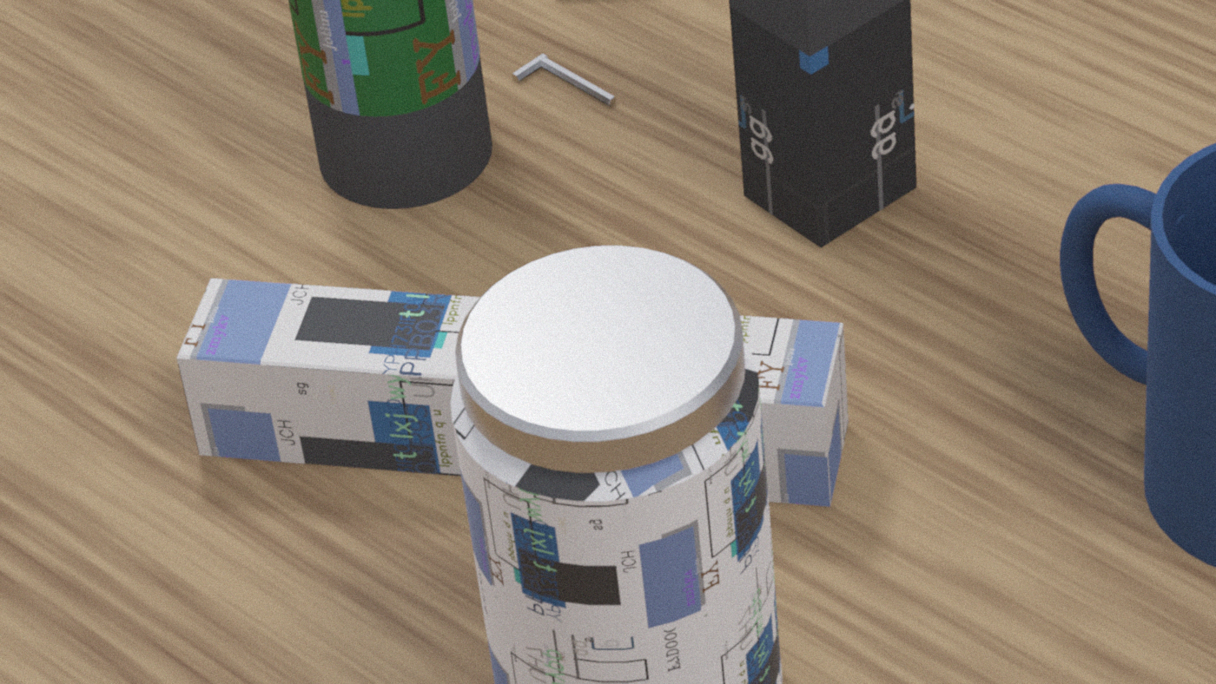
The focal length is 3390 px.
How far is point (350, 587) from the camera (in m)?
1.01
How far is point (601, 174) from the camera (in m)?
1.15
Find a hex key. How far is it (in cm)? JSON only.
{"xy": [564, 75], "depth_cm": 118.3}
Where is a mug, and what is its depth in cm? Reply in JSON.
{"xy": [1171, 337], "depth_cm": 94.7}
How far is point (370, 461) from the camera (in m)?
1.04
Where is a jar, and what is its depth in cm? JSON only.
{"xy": [616, 475], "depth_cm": 85.7}
